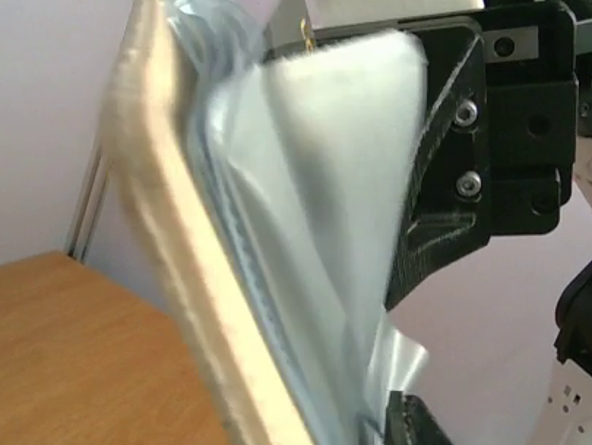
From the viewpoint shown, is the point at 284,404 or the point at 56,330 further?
the point at 56,330

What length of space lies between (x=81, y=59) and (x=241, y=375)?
0.881 metres

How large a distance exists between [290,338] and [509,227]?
4.72 inches

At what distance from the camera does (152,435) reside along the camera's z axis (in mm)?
678

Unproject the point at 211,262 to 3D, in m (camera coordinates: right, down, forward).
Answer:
(-0.009, 0.005, 0.066)

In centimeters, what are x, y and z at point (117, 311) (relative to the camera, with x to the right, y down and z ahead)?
(-26.8, 13.4, 89.1)

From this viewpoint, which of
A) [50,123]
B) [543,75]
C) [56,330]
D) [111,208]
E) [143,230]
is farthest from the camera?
[111,208]

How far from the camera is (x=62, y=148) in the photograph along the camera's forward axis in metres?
0.898

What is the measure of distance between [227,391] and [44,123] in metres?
0.872

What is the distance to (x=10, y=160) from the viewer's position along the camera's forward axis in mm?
824

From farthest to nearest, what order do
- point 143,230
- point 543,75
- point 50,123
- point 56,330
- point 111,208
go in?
point 111,208
point 50,123
point 56,330
point 543,75
point 143,230

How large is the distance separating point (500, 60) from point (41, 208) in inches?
34.54

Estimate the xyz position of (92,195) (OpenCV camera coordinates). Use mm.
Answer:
(-337, -45, 986)

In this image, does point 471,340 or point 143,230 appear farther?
point 471,340

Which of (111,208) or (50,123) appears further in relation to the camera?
(111,208)

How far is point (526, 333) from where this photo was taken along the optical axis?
0.777 metres

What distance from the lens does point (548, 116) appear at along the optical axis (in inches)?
6.61

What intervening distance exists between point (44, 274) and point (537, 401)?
76.0 centimetres

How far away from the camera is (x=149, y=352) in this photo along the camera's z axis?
0.822 m

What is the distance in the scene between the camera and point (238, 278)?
7.0 cm

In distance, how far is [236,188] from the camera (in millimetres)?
72

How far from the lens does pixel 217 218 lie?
70mm

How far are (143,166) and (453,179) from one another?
115mm
